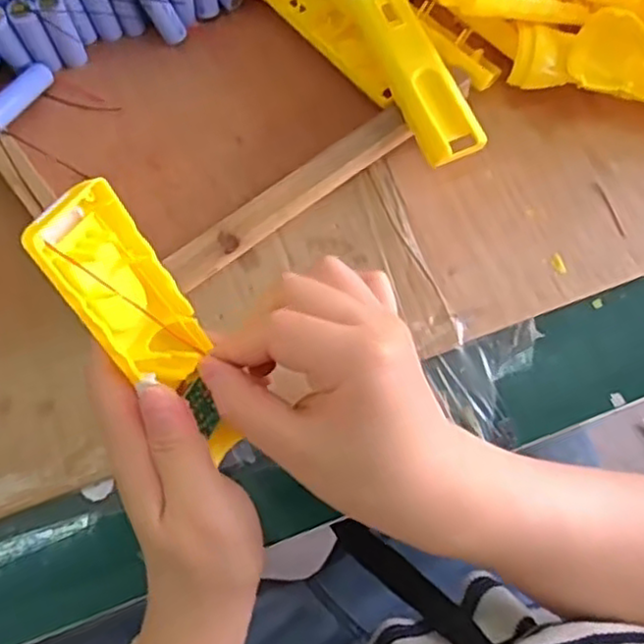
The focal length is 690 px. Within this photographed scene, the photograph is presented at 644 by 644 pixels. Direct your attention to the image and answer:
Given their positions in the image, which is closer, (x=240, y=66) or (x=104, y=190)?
(x=104, y=190)

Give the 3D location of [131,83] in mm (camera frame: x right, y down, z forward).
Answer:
(-140, -174, 489)

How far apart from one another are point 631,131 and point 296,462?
1.233 ft

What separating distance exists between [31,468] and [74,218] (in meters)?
0.204

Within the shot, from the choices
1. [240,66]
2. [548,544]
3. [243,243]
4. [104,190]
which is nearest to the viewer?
[104,190]

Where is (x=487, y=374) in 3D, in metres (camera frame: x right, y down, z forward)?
(0.107, 0.033, 0.454)

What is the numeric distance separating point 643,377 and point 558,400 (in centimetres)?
5.9

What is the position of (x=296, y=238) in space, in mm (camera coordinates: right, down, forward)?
(-17, -57, 461)

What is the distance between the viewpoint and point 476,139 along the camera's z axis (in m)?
0.451

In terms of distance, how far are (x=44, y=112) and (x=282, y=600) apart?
401mm

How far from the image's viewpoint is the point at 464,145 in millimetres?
451

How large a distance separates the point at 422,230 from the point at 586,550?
23.0 cm

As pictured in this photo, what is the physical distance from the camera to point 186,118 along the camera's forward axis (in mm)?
484

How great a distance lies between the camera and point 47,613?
1.323 feet

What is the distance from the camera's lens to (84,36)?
0.482 meters

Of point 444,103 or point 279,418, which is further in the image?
point 444,103

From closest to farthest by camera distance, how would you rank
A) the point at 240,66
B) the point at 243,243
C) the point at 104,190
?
the point at 104,190 → the point at 243,243 → the point at 240,66

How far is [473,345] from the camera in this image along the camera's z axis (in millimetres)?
454

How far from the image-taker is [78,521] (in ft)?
1.347

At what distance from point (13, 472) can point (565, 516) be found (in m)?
0.308

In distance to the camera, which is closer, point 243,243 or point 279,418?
point 279,418

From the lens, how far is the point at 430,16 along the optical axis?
1.686 feet

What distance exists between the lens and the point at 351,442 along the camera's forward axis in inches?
10.96
